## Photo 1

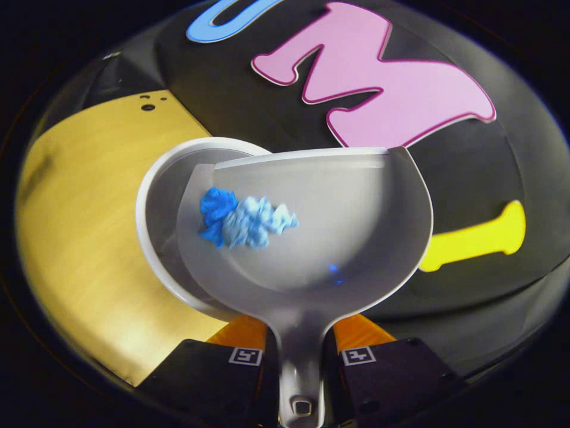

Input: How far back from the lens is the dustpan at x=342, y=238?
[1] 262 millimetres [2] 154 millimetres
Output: 2
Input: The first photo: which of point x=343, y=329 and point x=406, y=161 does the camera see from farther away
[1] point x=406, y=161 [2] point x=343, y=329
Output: 1
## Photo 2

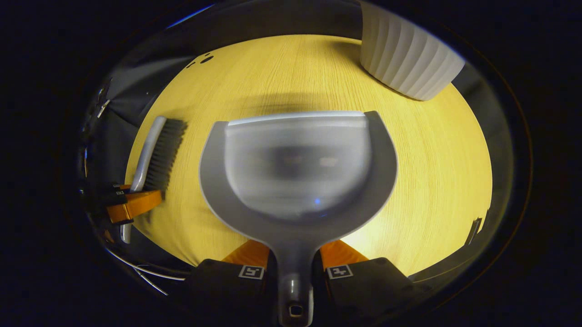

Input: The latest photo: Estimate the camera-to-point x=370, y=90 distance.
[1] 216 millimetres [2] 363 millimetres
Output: 1
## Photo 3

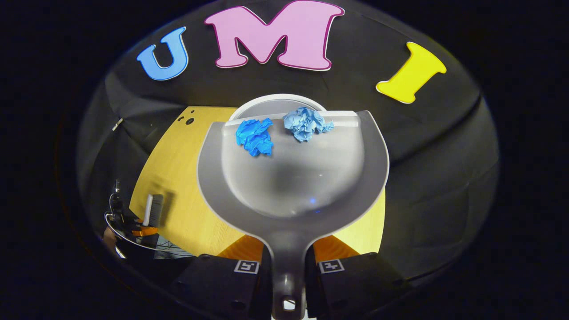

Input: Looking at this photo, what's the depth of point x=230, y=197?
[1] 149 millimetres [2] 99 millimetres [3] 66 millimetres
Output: 1
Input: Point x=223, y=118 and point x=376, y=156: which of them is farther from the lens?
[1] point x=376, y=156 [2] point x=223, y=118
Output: 2
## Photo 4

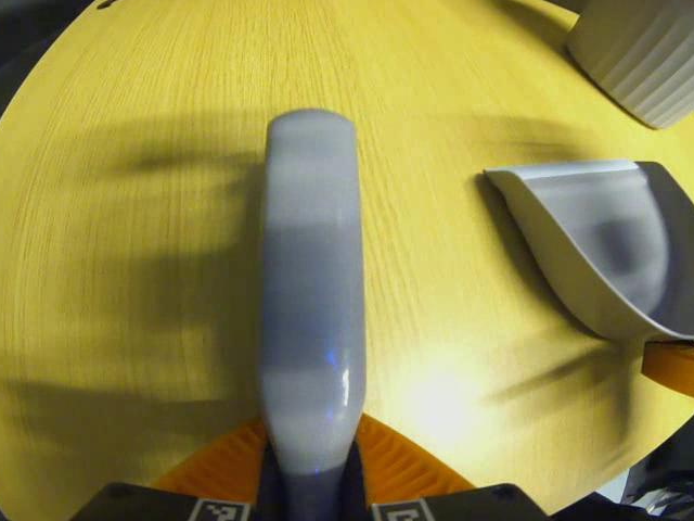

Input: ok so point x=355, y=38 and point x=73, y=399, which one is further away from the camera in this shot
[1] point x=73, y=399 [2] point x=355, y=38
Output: 2
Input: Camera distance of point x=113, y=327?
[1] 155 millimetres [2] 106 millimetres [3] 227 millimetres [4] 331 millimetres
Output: 1
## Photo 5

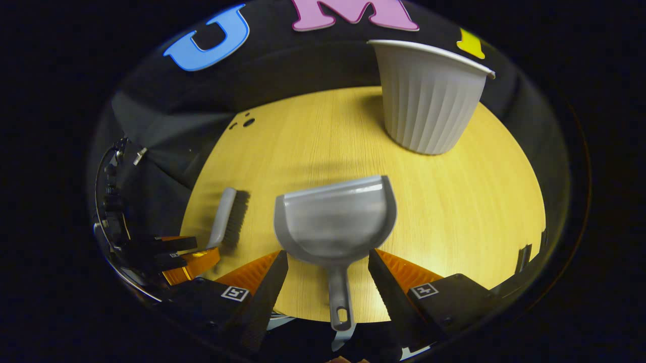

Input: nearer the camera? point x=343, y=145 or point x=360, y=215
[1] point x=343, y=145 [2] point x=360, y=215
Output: 2
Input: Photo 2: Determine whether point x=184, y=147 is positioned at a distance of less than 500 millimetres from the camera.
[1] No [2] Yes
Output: 2
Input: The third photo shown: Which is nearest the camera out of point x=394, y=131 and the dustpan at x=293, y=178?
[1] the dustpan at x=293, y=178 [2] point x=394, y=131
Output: 1
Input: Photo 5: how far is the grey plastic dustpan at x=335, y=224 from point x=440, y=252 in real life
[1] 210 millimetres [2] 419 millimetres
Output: 1
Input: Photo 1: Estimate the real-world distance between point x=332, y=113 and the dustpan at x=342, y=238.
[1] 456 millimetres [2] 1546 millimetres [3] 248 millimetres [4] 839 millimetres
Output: 3
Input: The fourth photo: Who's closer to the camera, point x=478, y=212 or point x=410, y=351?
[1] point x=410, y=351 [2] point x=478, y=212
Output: 1
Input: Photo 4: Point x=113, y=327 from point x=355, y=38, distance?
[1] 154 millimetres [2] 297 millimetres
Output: 2
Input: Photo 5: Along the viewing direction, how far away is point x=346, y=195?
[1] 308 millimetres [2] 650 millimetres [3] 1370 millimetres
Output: 1
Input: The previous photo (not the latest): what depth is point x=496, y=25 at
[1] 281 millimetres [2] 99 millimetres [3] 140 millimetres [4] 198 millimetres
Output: 1
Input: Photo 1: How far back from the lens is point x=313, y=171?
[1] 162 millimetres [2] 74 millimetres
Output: 1
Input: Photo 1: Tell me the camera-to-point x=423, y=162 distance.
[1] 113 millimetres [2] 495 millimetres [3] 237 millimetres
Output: 3
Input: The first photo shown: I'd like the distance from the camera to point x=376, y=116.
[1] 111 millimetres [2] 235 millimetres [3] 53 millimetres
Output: 2
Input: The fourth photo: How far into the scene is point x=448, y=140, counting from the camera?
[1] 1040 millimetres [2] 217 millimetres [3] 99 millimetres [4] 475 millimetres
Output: 2
